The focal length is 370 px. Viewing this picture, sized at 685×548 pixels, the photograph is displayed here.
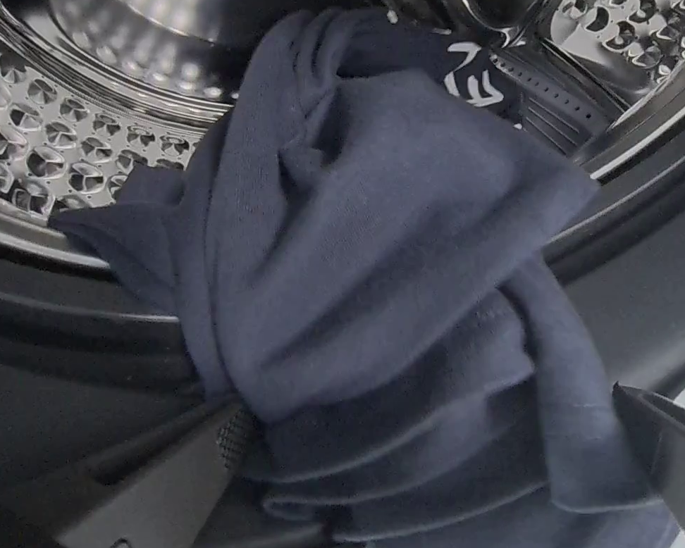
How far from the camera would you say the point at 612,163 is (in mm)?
98

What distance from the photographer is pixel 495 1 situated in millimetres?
244

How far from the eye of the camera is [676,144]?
8.5 centimetres

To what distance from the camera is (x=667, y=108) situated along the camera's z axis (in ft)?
0.286

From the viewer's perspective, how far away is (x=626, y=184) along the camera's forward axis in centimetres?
9.6

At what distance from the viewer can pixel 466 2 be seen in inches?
9.57

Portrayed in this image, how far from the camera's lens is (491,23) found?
25.5 centimetres
